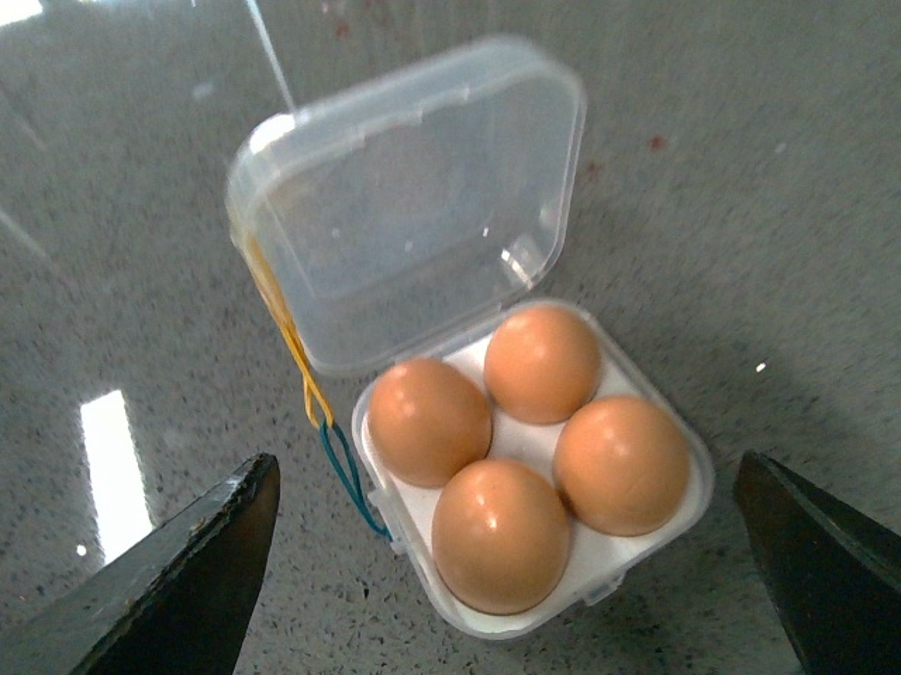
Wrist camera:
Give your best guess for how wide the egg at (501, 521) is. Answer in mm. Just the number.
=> 39
